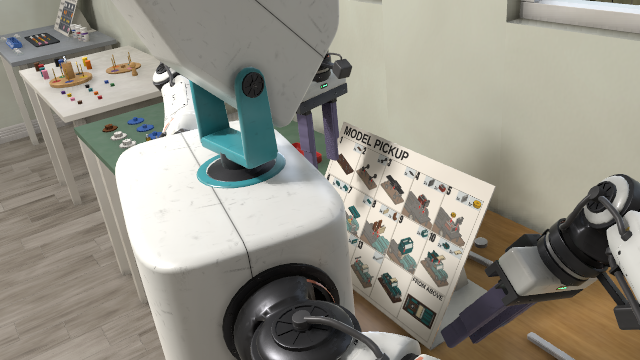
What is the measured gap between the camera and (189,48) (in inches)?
20.93

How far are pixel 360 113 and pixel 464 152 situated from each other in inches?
16.10

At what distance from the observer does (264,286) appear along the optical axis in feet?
1.690

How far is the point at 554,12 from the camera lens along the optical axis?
112.2 cm

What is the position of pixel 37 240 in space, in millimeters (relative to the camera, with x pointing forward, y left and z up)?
(3147, 1551, -332)

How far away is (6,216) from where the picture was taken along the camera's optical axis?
344.1 cm

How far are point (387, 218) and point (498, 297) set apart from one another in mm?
461

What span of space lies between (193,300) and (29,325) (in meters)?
2.358

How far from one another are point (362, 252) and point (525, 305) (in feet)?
1.592

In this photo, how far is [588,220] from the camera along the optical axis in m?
0.581

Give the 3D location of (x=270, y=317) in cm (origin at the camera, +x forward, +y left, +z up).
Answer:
(48.7, 4.2, -11.7)

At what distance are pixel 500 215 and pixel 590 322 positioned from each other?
37.9cm

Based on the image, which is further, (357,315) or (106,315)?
(106,315)

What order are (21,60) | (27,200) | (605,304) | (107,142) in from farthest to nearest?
(27,200) > (21,60) > (107,142) > (605,304)

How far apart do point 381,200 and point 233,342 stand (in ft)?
2.085

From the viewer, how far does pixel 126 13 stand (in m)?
0.533

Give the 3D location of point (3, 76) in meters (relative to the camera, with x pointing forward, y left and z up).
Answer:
(4.443, 2.453, 0.802)

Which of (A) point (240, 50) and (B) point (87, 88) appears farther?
(B) point (87, 88)

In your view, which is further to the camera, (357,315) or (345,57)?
(345,57)

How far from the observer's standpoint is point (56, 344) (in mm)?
2368

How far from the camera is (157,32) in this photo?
51.5 centimetres

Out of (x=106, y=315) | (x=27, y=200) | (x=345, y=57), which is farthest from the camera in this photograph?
(x=27, y=200)

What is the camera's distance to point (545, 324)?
1.014m
